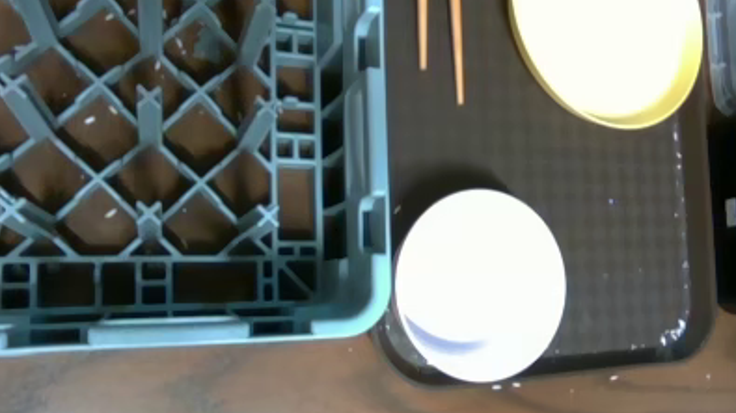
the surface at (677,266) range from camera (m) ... 0.481
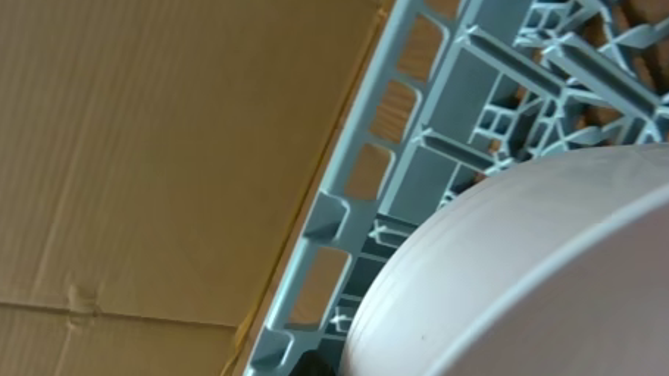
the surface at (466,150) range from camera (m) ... 0.252
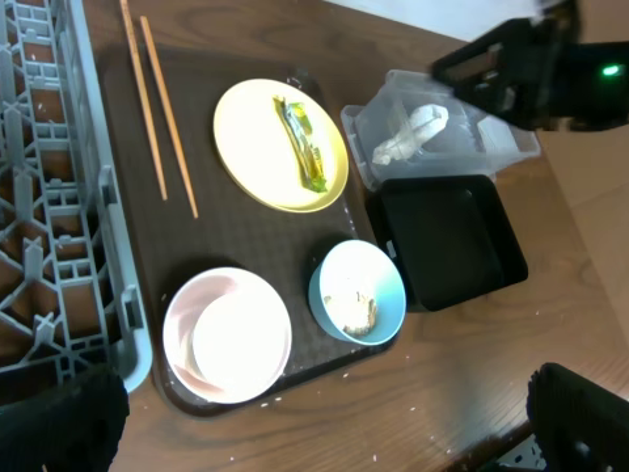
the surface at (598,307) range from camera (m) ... 0.842
